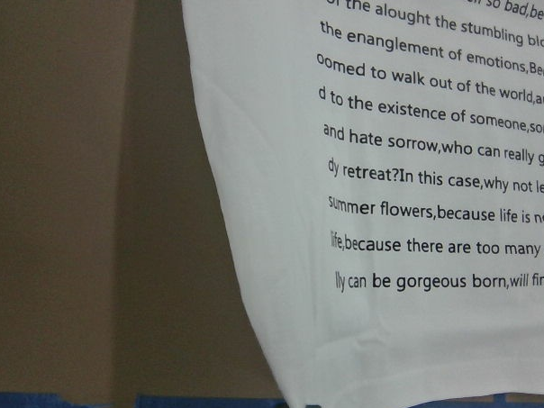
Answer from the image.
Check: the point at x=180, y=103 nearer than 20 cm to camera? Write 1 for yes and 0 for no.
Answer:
0
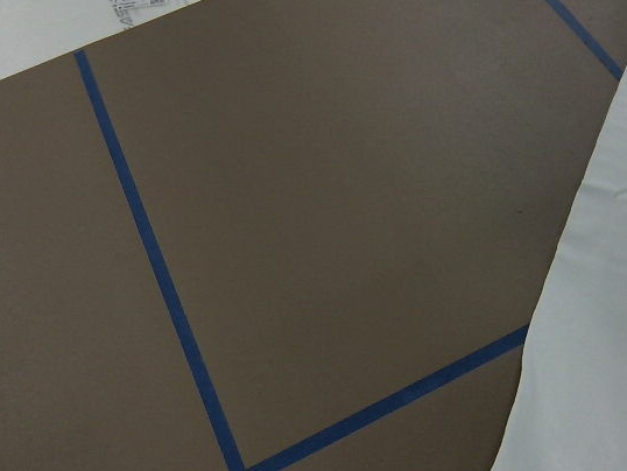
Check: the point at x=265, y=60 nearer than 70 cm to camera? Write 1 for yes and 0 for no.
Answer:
1
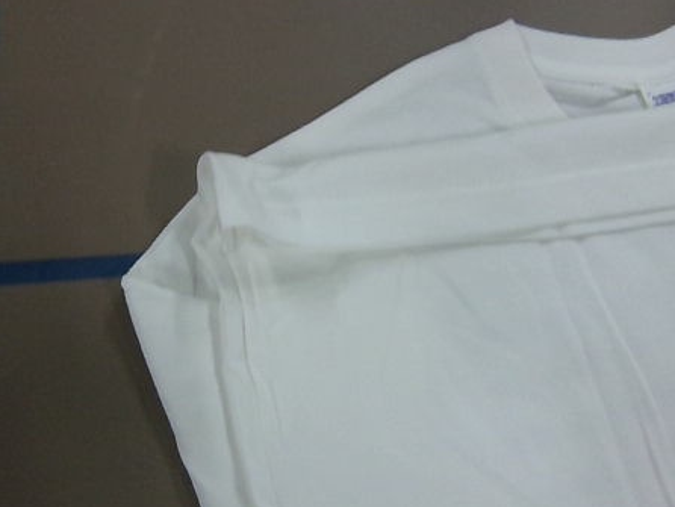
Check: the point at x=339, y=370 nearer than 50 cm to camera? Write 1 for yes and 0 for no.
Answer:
1
